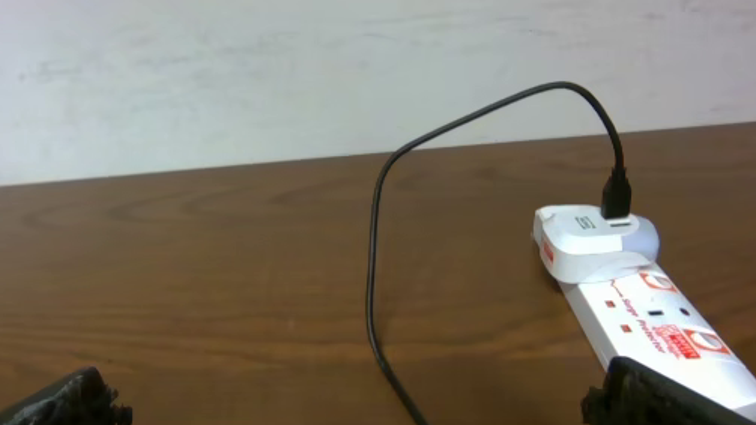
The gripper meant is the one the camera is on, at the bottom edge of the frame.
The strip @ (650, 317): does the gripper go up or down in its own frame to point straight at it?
Down.

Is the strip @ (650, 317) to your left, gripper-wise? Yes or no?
No.

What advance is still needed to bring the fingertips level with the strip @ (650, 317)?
17.9 cm.

